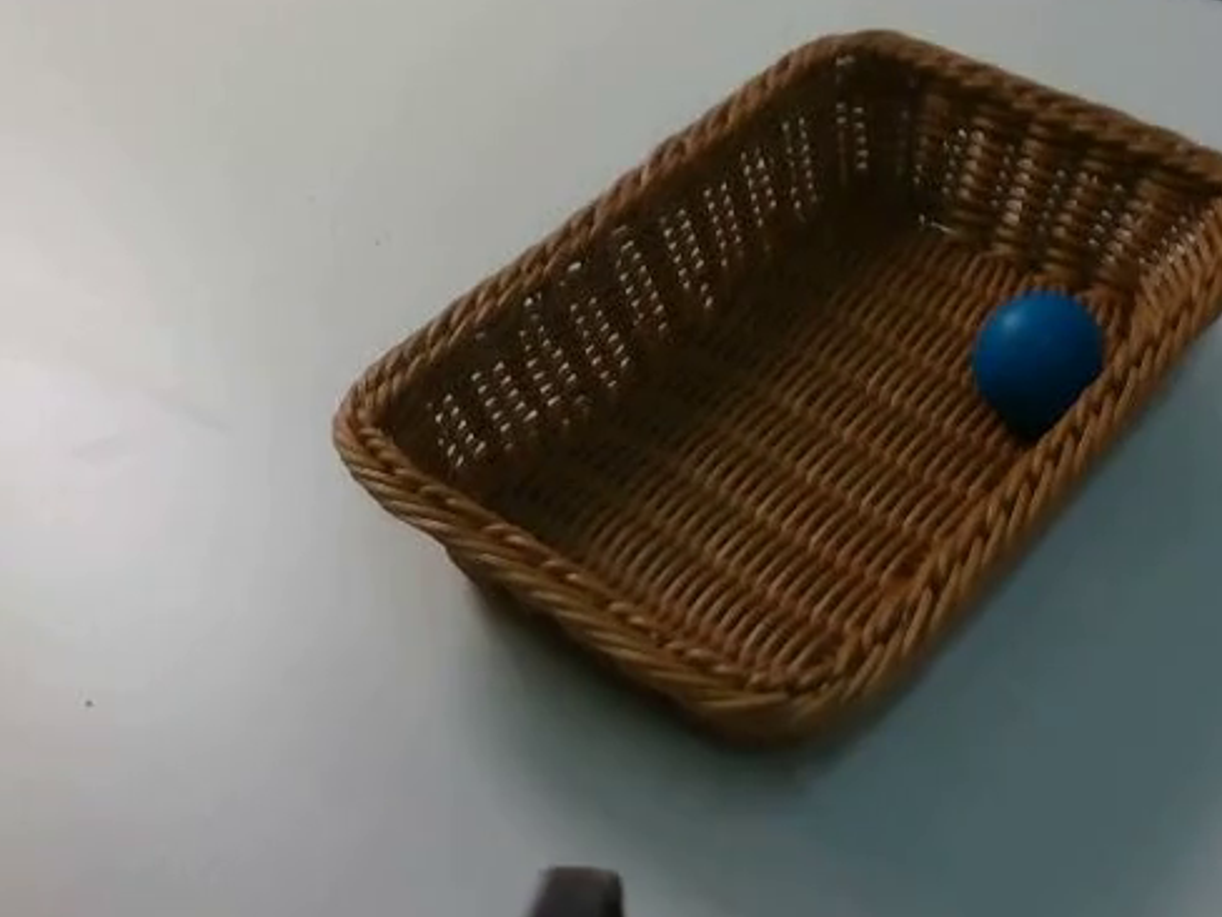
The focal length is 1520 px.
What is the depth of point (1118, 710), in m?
0.461
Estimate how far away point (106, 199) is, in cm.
63.6
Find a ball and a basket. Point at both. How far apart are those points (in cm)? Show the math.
Ball: pixel (1035, 357), depth ≈ 50.6 cm
Basket: pixel (559, 600), depth ≈ 41.6 cm
Offset across the image ≈ 17.2 cm
Depth offset = 50.6 - 41.6 = 9.0 cm
Total distance = sqrt(offset across the image^2 + depth offset^2) = sqrt(17.2^2 + 9.0^2) = 19.4 cm
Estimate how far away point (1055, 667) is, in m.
0.471
